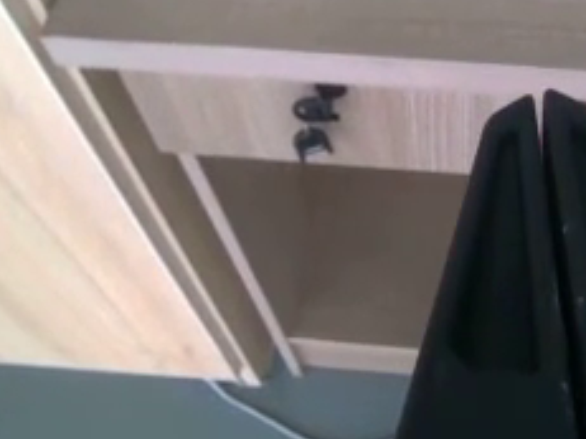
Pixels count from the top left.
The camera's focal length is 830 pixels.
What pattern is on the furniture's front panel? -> It has a pale wood-grain pattern with fine streaks.
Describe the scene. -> A piece of light wood furniture with an open compartment stands on a grey-blue floor, with small dark items hanging from its upper front panel. A pale cable runs along the floor at the bottom. Black gripper fingers fill the right side of the view.
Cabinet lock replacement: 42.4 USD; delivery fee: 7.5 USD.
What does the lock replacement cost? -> 42.4 USD
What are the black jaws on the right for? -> They are used for gripping and picking up objects.
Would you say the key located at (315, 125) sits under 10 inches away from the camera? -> no
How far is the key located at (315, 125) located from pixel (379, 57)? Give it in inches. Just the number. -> 4.1
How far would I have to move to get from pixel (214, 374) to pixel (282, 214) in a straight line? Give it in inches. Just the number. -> 9.1
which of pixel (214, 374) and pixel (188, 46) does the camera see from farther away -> pixel (214, 374)
